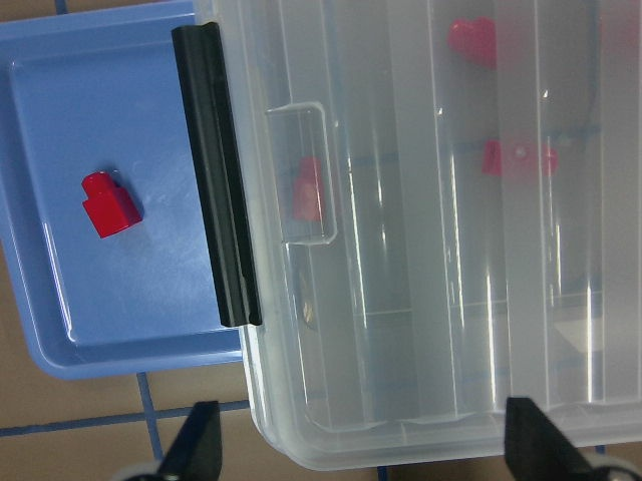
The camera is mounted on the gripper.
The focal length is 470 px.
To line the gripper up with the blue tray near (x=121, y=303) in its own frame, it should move 21.7 cm left and 3.8 cm down.
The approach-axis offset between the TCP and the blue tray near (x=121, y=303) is 30.2 cm.
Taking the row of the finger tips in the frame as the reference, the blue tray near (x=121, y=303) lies above it.
